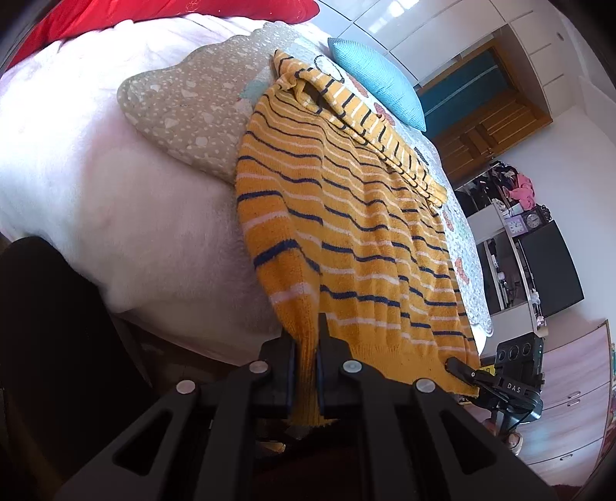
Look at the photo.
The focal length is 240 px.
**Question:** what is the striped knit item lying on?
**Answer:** the bed

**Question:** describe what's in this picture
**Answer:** a black gripper is at a striped mustard-yellow knit item draped over a bed, with a pillow, a wooden door and some shelves in the background.

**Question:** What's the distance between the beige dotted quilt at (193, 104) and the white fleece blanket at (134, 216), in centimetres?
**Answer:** 12.3cm.

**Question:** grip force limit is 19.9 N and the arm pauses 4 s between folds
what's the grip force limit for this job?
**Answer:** 19.9 N

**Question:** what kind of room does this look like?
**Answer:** a bedroom

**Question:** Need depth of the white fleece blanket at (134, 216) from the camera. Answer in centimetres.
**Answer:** 10.6cm.

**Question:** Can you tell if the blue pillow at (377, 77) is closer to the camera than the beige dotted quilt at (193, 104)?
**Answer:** No.

